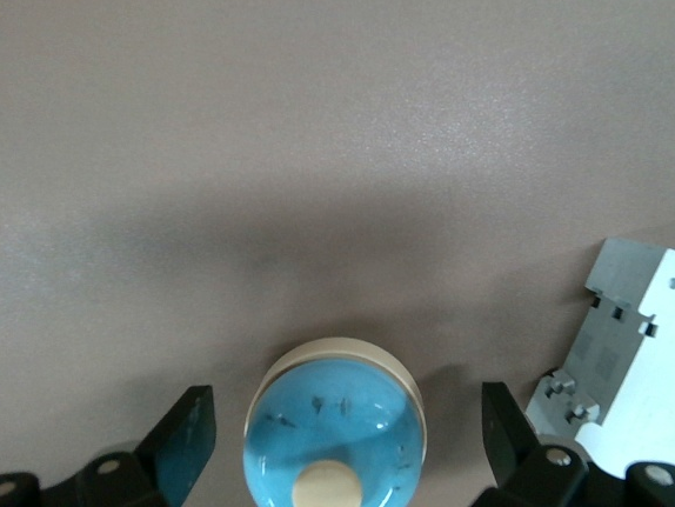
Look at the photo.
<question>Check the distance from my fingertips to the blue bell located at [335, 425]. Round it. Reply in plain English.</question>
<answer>Measured from the fingertips, the blue bell located at [335, 425] is 3 cm away.</answer>
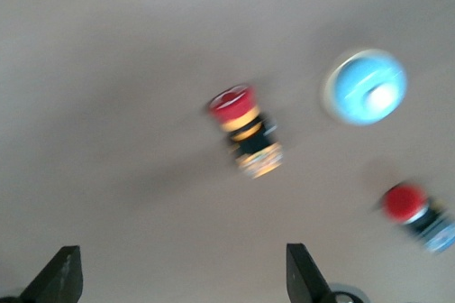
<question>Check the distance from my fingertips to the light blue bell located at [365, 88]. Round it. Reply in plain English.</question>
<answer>Measured from the fingertips, the light blue bell located at [365, 88] is 21 cm away.</answer>
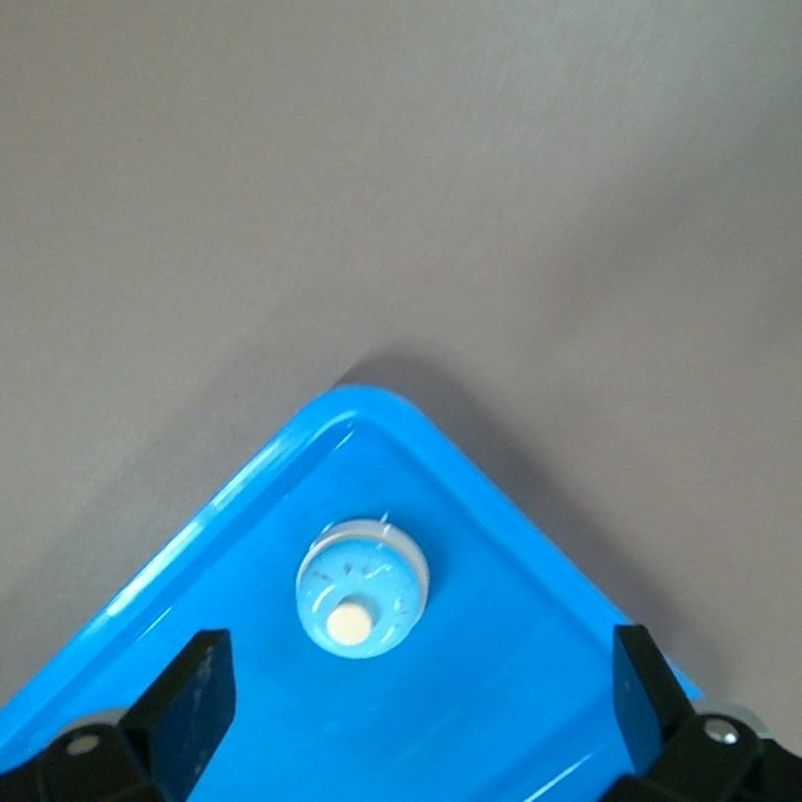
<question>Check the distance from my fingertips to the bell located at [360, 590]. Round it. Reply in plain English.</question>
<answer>Measured from the fingertips, the bell located at [360, 590] is 13 cm away.</answer>
